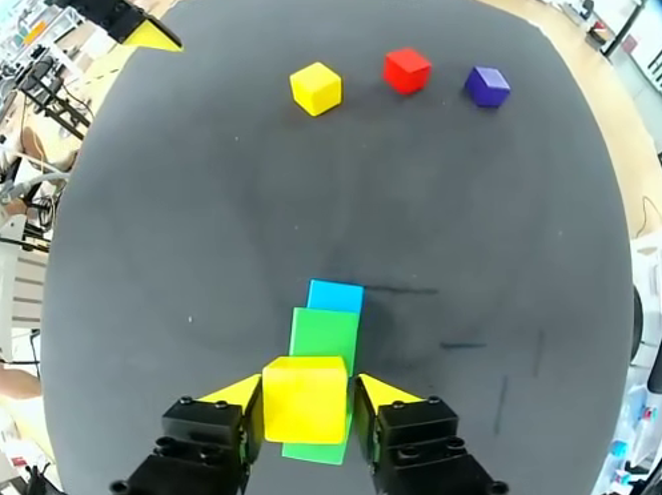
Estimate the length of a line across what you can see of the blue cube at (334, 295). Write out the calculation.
True size ≈ 2.9 cm
Edges: (309, 293), (361, 299)
Size in the image = √((361 − 309)² + (299 − 293)²) = 52 px
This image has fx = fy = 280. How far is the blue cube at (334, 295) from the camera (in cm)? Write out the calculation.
Distance from the camera = focal length × true size ÷ size in the image = 280 × 2.9 ÷ 52 = 15.6 cm
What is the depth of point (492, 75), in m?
0.175
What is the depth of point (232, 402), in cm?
8.3
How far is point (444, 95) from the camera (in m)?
0.205
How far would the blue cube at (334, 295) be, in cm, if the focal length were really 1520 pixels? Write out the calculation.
Distance from the camera = focal length × true size ÷ size in the image = 1520 × 2.9 ÷ 52 = 84.8 cm
